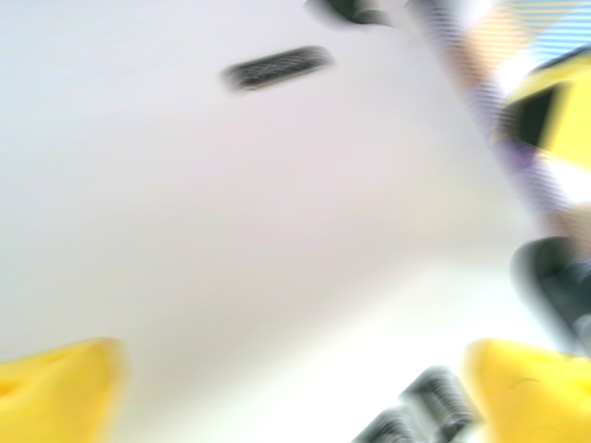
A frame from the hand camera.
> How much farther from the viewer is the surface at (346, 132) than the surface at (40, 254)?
Roughly 0.064 m
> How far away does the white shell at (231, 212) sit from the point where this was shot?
Roughly 0.143 m
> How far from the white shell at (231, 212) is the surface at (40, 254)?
Roughly 0.065 m
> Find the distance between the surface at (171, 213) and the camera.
Roughly 0.135 m
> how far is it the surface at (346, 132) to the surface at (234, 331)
Roughly 0.109 m
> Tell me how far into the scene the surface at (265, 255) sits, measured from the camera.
Roughly 0.142 m
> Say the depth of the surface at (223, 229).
Roughly 0.140 m
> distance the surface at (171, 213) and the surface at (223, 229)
Roughly 0.020 m
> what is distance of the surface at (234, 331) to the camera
Roughly 0.128 m
